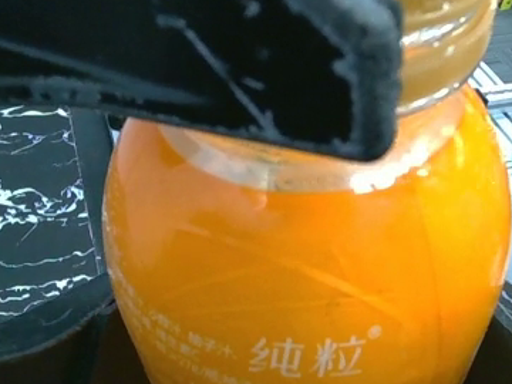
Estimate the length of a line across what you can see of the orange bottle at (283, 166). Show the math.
True span ≈ 5.7 cm
Endpoints: (113, 160), (505, 176)
Apparent span = √((505 - 113)² + (176 - 160)²) = 392 px
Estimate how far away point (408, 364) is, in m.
0.073
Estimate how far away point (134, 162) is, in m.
0.075
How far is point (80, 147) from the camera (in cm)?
65.5
